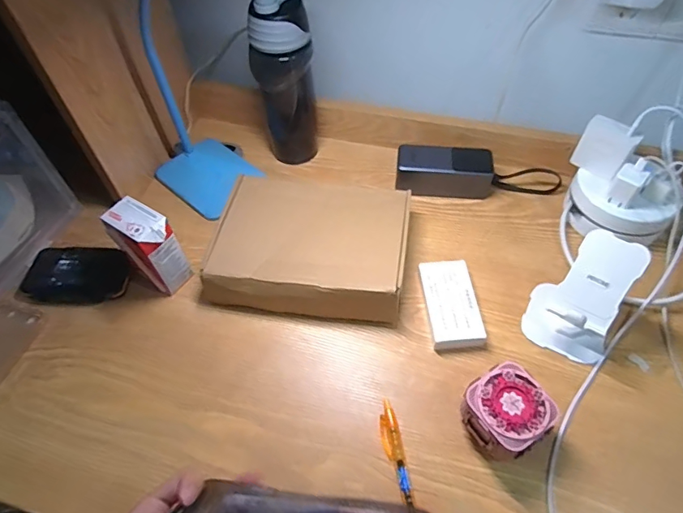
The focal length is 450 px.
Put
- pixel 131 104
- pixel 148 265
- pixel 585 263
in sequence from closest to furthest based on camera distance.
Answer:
1. pixel 585 263
2. pixel 148 265
3. pixel 131 104

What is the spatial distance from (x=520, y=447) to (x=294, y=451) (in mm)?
209

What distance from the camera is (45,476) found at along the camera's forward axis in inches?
17.66

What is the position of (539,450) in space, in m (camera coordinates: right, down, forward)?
(0.190, 0.186, 0.435)

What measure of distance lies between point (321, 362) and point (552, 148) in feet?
1.413

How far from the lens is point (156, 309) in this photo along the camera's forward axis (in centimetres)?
54.1

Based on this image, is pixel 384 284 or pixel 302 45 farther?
pixel 302 45

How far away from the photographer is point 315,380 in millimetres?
484

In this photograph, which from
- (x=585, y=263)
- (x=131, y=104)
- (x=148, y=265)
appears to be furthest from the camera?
(x=131, y=104)

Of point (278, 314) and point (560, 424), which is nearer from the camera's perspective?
point (560, 424)

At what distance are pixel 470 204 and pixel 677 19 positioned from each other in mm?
321

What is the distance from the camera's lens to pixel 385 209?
570 mm

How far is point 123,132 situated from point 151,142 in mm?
62

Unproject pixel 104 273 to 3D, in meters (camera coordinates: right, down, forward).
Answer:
(-0.292, 0.021, 0.557)

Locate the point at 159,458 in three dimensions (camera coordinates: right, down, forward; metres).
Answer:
(-0.183, 0.203, 0.456)

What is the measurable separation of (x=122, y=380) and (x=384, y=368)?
0.936 ft

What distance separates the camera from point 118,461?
0.457m

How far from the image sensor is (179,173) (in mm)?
653

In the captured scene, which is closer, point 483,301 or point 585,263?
point 585,263

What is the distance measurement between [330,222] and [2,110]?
1.233 ft

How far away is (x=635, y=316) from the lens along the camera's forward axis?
51.0 centimetres

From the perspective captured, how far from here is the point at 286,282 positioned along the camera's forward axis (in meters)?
0.502

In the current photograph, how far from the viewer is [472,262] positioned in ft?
1.878
